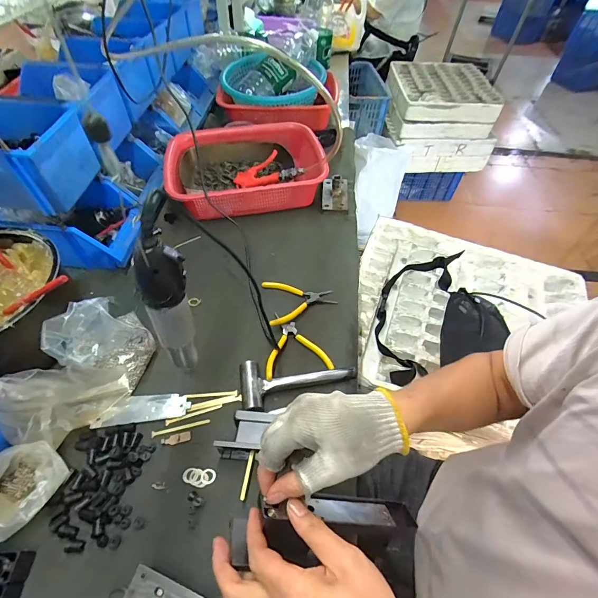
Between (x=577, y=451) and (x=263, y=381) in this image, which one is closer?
(x=577, y=451)

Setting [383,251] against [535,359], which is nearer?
[535,359]

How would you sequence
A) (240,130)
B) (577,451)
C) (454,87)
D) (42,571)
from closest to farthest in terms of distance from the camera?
(577,451) < (42,571) < (240,130) < (454,87)

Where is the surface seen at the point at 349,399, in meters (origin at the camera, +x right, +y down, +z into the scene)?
(0.050, 0.099, 0.331)

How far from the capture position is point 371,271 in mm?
836

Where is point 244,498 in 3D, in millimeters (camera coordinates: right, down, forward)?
(-68, 250, 420)

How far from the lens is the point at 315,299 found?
24.41 inches

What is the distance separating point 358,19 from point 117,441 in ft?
5.705

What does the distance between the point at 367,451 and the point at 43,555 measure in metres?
0.413

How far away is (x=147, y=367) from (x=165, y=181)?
16.41 inches

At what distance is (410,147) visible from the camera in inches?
67.62

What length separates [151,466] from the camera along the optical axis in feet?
1.505

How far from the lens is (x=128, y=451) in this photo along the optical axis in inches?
18.17

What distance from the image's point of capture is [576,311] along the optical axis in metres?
0.325

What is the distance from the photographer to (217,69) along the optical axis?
3.709 feet

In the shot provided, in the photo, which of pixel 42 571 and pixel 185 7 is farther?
pixel 185 7

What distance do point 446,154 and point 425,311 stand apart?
1432mm

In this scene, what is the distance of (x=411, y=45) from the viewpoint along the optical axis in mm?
2005

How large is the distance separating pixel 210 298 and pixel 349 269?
0.301m

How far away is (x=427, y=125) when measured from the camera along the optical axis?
1708 mm

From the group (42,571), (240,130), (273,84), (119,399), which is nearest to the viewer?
(42,571)

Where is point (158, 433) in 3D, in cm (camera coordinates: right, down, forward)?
(-20.2, 19.4, 48.4)

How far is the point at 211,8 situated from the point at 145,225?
1544mm
